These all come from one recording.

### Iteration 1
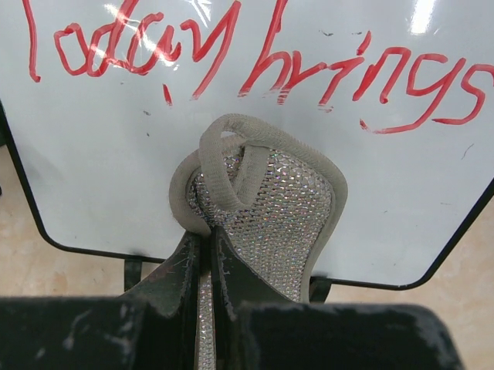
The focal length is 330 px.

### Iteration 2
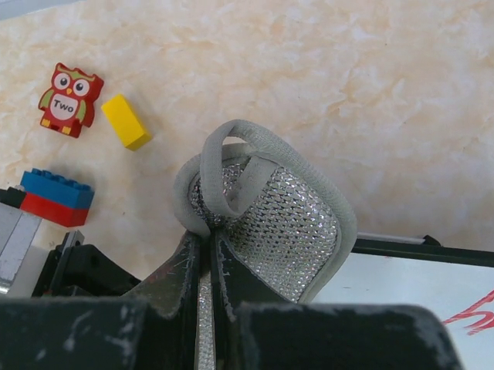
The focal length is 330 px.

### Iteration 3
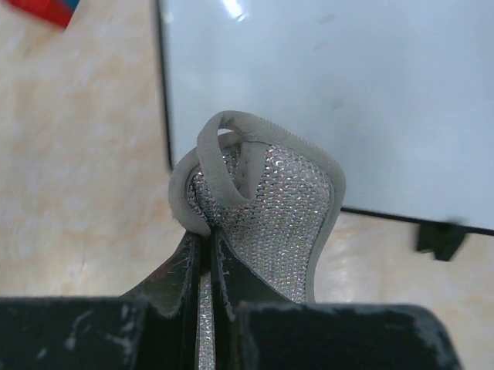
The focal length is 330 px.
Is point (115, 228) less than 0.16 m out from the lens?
no
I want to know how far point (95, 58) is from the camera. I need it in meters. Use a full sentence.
Point (95, 58) appears at a camera distance of 0.302 m.
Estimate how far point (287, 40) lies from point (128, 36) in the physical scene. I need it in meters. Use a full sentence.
The distance of point (128, 36) from point (287, 40) is about 0.189 m.
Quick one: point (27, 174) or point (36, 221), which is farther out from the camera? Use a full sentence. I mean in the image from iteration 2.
Given point (36, 221) and point (27, 174), the farther one from the lens is point (27, 174).
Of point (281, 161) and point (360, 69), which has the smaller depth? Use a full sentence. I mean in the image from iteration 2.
Comparing point (281, 161) with point (360, 69), the nearer to the camera is point (281, 161).
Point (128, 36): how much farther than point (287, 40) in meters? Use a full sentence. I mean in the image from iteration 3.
The additional distance from the camera to point (128, 36), beyond point (287, 40), is 0.119 m.
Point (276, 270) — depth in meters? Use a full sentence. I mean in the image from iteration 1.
The camera is separated from point (276, 270) by 0.150 m.
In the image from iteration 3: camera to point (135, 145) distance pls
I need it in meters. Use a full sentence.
Point (135, 145) lies at roughly 0.294 m from the camera.
